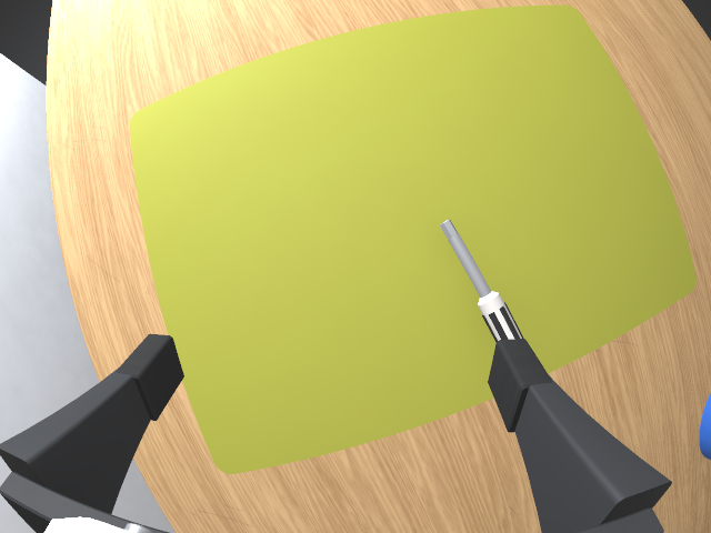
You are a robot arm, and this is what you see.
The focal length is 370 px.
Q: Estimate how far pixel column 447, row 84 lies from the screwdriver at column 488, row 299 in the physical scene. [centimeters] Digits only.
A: 14.6
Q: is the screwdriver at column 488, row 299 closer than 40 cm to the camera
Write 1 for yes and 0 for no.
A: 1
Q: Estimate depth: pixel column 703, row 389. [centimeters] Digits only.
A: 20.4
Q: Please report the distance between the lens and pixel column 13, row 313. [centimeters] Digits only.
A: 34.5
